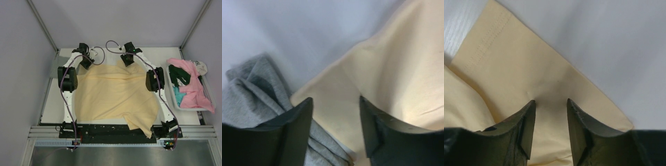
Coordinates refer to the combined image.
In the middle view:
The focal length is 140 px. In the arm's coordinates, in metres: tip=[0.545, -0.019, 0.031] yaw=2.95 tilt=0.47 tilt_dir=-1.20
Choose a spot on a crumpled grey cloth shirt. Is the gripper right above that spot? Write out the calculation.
Crumpled grey cloth shirt: at (253, 93)
Going straight down, the gripper lands at: (336, 98)
Gap right in the image ≈ -0.082 m
Gap up in the image ≈ 0.013 m
Image right, in the arm's axes = (cos(yaw), sin(yaw)) = (cos(2.95), sin(2.95)) = (-0.982, 0.190)
Image up, in the arm's axes = (-sin(yaw), cos(yaw)) = (-0.190, -0.982)
Move = gap right * image right + gap up * image up = -0.082 * (-0.982, 0.190) + 0.013 * (-0.190, -0.982) = (0.078, -0.028) m
Target = tip + move = (0.545, -0.019) + (0.078, -0.028) = (0.623, -0.047) m
Length of the move = sqrt(0.078^2 + (-0.028)^2) = 0.083 m
Lined up (within 0.02 m)? 0.083 >= 0.02, so no
